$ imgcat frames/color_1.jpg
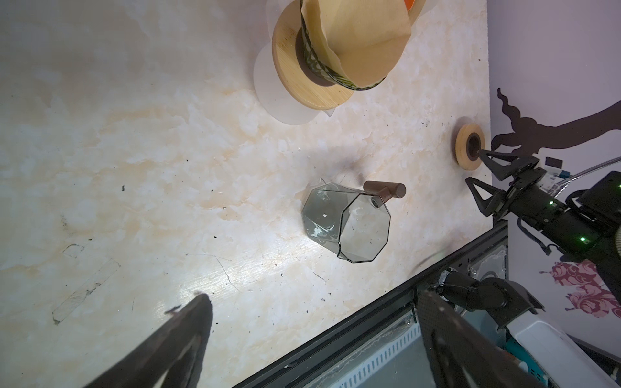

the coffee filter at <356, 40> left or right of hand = right
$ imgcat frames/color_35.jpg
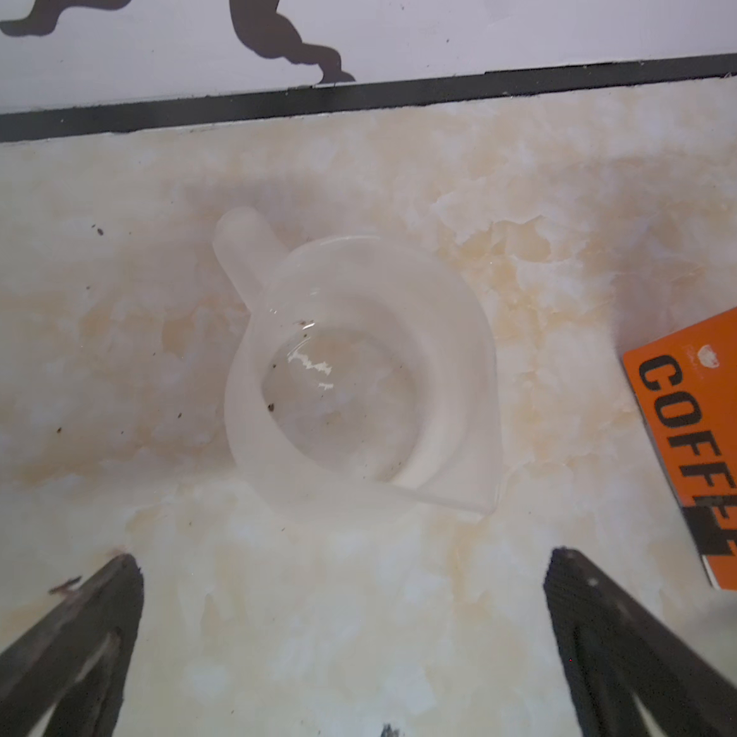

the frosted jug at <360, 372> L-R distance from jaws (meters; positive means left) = -0.011
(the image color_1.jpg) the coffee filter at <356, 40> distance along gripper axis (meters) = 0.187
